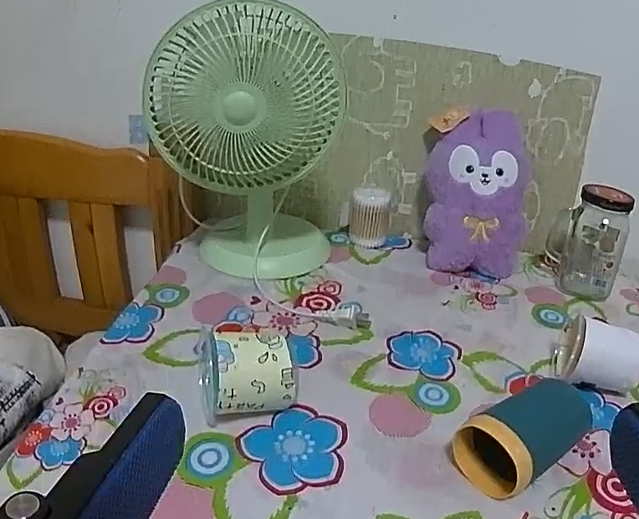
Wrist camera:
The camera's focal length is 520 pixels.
the wooden headboard located at (47,211) camera depth: 809 mm
depth to the green fan located at (247,124): 499 mm
estimated 3D distance, the wooden headboard located at (47,211) to the cotton swab tub located at (373,217): 566 mm
pixel (58,499) to the pale yellow patterned cup located at (247,376) dist: 310 mm
camera-to-pixel (420,12) distance: 623 mm
distance camera to pixel (58,499): 73 mm
